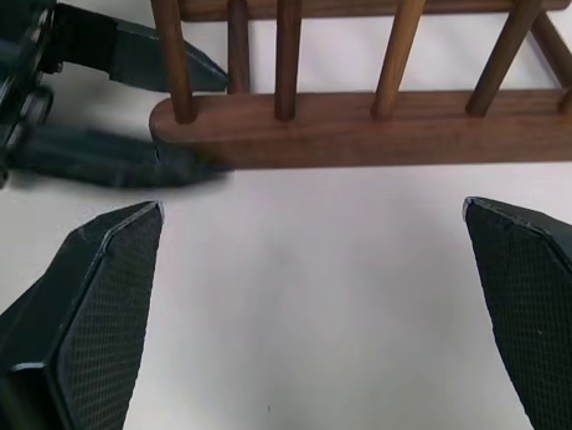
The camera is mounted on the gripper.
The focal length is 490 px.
Input: Which is nearest the camera out of pixel (558, 149) and pixel (465, 42)?
Output: pixel (558, 149)
Input: Which is nearest the camera out of pixel (417, 141) and pixel (527, 393)?
Output: pixel (527, 393)
Input: Which is nearest the camera out of pixel (292, 349) and pixel (101, 338)?
Output: pixel (101, 338)
Input: Pixel (391, 98) — depth in centimeters? A rough figure will do.
Output: 18 centimeters
